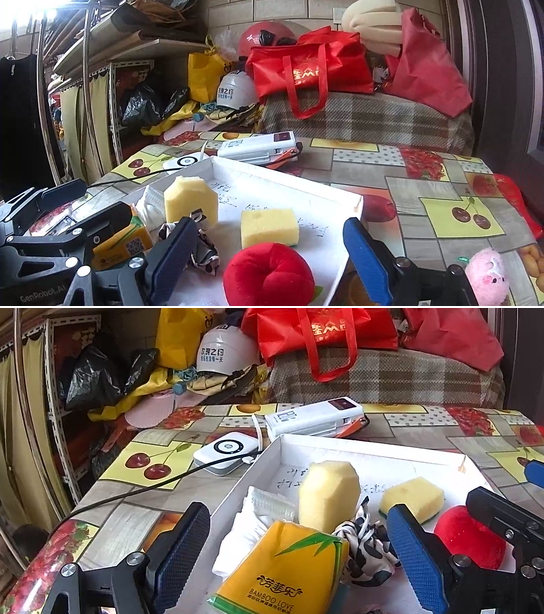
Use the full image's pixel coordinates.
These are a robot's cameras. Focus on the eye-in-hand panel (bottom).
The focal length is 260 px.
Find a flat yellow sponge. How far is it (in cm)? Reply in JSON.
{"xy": [413, 497], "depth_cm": 22.1}
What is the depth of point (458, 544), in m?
0.147
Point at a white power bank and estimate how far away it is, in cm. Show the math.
Location: (318, 417)
Edges: (267, 431), (363, 411)
Size in the image = sqrt((363 - 267)^2 + (431 - 411)^2) = 98 px
Actual size ≈ 14.8 cm
Depth = focal length * actual size / size in the image = 260 * 14.8 / 98 = 39.3 cm
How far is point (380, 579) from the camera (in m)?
0.151
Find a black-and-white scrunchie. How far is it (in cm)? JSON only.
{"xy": [364, 545], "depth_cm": 16.2}
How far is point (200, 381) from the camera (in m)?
0.726
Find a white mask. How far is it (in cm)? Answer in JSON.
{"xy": [268, 503], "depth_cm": 20.3}
